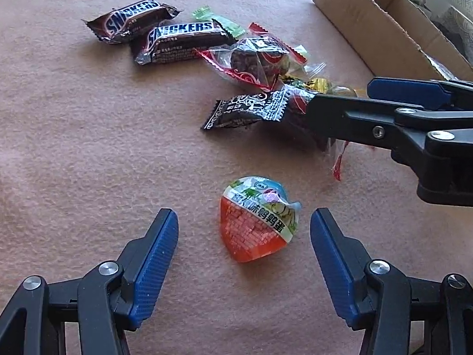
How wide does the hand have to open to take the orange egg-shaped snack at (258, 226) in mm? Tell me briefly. I'd estimate 39 mm.
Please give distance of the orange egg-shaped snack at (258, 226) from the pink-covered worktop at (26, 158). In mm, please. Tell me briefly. The distance is about 130 mm.
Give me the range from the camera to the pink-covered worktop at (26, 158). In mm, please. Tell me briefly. About 116 mm from the camera.
